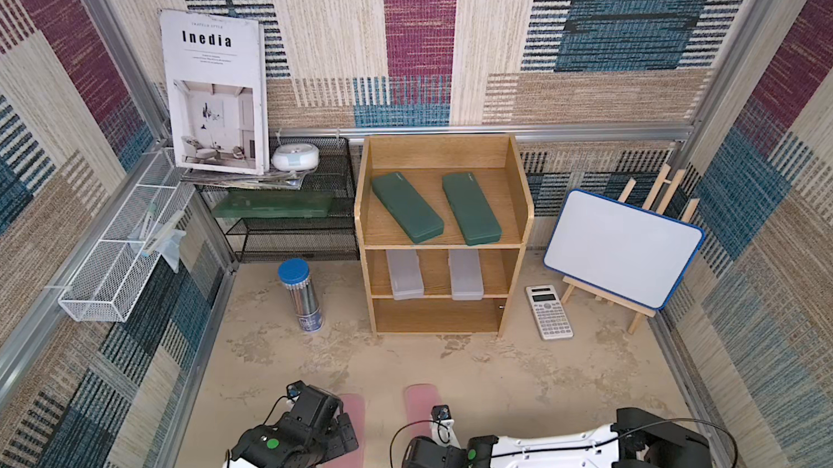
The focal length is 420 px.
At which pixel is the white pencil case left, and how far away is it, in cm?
(405, 275), 93.3 cm
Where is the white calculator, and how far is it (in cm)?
(549, 314), 107.6 cm
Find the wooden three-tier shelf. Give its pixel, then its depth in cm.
(435, 222), 81.8 cm
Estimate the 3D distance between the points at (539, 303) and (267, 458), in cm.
78.6
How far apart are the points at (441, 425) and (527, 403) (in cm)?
27.4
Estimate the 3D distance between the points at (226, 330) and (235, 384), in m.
0.178
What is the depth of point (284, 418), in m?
0.624
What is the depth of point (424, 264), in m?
0.971
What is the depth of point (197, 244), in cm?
111.4
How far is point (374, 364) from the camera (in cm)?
101.5
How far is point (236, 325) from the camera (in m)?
1.091
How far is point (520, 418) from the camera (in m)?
0.925
